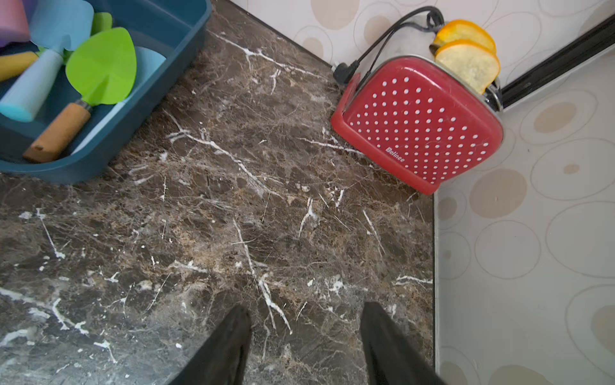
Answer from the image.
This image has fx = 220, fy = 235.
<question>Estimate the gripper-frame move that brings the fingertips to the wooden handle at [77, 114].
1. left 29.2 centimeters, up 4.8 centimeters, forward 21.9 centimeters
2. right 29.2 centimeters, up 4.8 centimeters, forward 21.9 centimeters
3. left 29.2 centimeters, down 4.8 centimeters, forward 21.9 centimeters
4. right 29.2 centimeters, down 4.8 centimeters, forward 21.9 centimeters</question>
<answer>1.</answer>
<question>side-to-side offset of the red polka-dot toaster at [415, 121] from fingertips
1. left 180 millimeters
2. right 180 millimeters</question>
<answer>2.</answer>
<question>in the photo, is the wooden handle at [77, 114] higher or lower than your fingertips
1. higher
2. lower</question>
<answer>1.</answer>
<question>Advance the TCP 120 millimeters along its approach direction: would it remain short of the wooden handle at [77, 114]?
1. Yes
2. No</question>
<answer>1.</answer>
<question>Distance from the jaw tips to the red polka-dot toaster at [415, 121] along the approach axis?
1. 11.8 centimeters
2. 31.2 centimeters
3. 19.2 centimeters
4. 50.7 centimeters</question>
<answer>2.</answer>
